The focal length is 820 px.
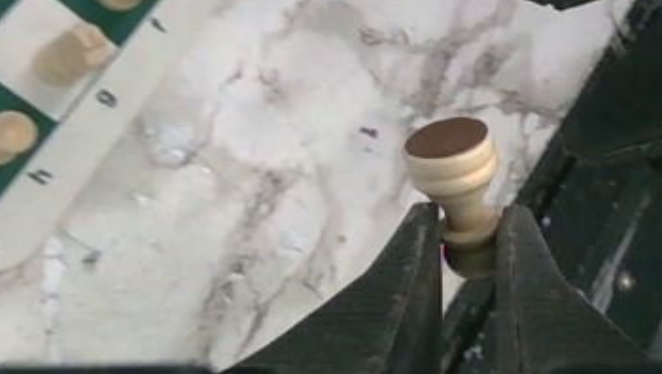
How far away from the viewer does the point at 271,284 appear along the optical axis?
1.211 feet

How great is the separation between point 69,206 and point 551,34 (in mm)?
288

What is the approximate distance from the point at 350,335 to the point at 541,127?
400 mm

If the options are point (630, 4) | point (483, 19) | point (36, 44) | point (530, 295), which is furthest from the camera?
point (630, 4)

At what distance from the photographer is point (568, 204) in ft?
1.557

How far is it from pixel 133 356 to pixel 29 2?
0.446 ft

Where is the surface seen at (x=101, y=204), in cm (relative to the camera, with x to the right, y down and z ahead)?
(-8.3, 0.6, 33.3)

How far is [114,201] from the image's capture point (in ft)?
1.103

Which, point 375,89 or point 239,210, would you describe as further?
point 375,89

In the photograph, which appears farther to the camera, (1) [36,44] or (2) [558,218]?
(2) [558,218]

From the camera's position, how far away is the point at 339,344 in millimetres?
87

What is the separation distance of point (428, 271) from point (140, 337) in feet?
0.811

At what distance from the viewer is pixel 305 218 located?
1.248 ft

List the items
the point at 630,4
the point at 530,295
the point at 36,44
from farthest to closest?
the point at 630,4, the point at 36,44, the point at 530,295

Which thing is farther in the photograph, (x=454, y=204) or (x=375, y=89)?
(x=375, y=89)

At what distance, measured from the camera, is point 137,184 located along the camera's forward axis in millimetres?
341

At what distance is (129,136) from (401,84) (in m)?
0.138

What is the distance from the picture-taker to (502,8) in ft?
1.503

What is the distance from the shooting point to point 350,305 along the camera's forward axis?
10.0cm

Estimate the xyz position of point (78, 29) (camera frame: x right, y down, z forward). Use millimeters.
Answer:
(-82, -54, 295)

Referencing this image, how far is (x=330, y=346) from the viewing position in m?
0.087

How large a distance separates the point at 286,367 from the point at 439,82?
1.179ft

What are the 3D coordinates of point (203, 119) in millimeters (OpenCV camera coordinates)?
(-50, -28, 356)
